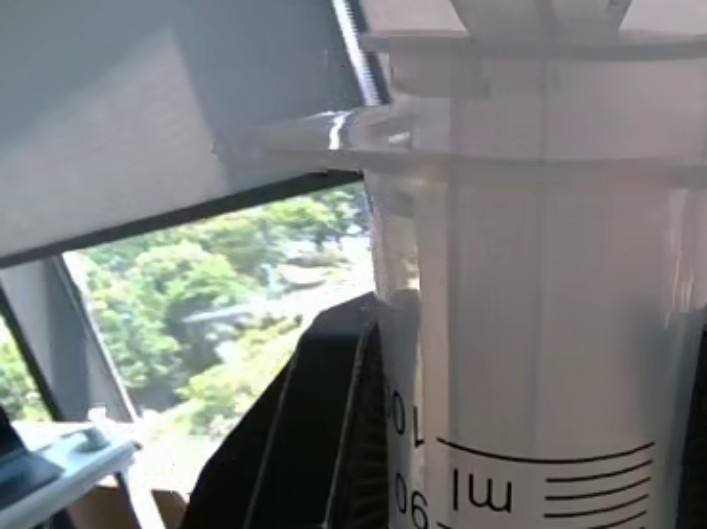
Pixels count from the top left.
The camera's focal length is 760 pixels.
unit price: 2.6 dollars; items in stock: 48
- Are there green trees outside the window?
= Yes, there are.
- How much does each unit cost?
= Each unit costs 2.6 dollars.
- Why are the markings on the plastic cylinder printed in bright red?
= The markings aren't red; they're printed in black.
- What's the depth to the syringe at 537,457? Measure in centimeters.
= 7.6
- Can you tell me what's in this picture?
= A large translucent plastic syringe with black markings is seen up close between dark gripper fingers, with a window behind it and a partly lowered shade.
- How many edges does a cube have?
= A cube has 12 edges.
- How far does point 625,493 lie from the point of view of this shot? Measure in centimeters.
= 7.7
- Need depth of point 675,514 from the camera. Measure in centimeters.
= 8.2
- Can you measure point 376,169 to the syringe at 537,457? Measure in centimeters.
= 3.4
